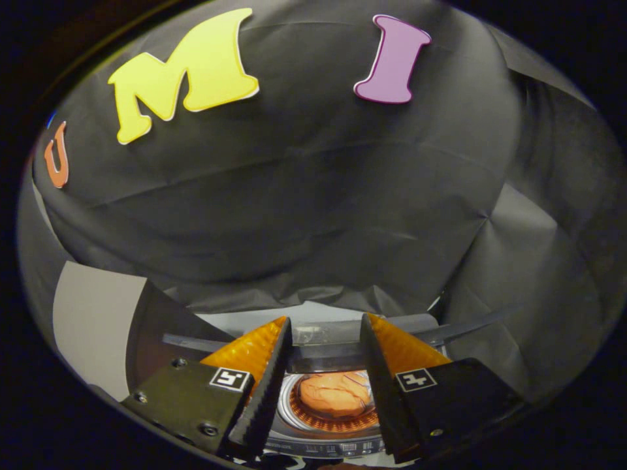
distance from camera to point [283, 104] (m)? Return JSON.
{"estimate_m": 0.293}

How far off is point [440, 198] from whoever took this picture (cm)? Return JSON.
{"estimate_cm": 41.6}

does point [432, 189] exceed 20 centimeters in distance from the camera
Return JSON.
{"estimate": true}

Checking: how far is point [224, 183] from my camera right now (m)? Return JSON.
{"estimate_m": 0.386}

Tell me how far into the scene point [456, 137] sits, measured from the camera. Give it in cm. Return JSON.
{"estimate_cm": 31.6}

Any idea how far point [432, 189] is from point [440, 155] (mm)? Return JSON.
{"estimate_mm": 93}

